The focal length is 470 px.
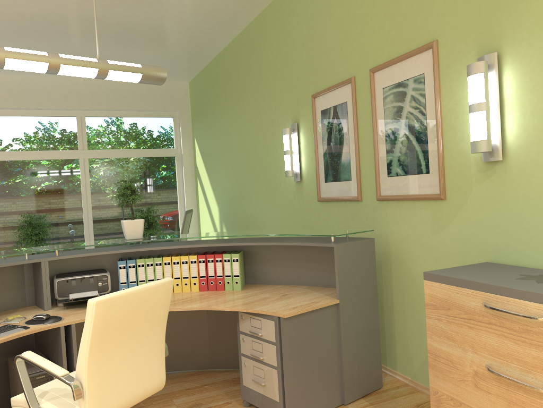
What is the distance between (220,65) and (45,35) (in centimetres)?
228

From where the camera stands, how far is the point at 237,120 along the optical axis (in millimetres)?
6304

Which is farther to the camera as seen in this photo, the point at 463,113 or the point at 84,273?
the point at 84,273

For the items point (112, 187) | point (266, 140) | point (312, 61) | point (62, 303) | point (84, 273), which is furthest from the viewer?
point (112, 187)

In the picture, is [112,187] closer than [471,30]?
No

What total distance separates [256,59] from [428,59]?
2.91 meters

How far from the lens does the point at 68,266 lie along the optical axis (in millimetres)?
3660

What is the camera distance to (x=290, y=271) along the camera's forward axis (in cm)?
368

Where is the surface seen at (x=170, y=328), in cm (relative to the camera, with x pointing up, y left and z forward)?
(-103, 84, 390)

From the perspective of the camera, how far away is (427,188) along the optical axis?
3.10 m

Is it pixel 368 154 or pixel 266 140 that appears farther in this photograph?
pixel 266 140

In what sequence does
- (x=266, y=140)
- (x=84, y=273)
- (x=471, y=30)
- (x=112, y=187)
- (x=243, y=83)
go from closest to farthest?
1. (x=471, y=30)
2. (x=84, y=273)
3. (x=266, y=140)
4. (x=243, y=83)
5. (x=112, y=187)

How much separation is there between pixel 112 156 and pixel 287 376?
618cm

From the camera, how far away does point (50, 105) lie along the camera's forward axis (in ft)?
24.7

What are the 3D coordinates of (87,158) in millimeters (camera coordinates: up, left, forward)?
(767, 3080, 7860)

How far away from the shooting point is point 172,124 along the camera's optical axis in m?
8.45

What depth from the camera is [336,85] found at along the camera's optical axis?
3.97 m

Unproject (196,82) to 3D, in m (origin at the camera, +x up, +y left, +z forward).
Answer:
(2.07, 1.28, 8.00)

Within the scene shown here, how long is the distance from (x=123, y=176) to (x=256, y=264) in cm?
505

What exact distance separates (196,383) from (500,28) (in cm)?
316

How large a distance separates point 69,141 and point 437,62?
6526mm

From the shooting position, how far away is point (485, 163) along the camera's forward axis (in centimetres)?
267

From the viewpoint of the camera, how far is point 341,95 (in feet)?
13.0
